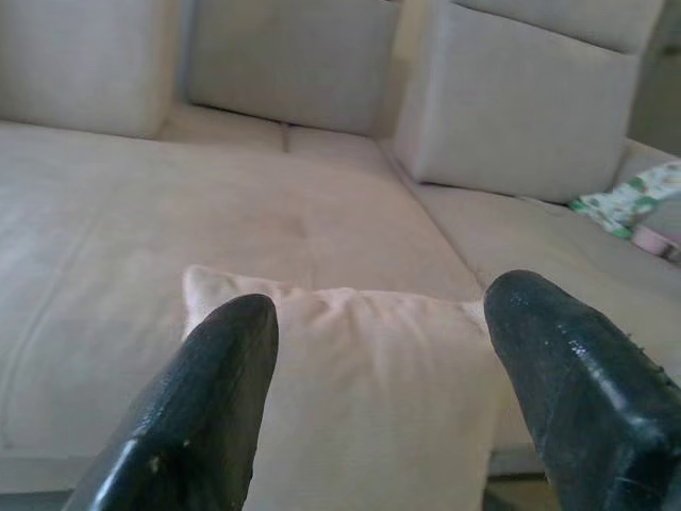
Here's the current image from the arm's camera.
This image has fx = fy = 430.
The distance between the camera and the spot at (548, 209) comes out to 104 cm.
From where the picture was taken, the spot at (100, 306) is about 44 cm away.
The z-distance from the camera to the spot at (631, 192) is 105 cm.
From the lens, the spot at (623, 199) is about 105 cm away.
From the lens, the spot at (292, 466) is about 30 cm away.
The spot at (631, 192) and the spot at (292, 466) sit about 112 cm from each other.
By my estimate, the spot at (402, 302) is 37 cm from the camera.
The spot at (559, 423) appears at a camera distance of 7 cm.
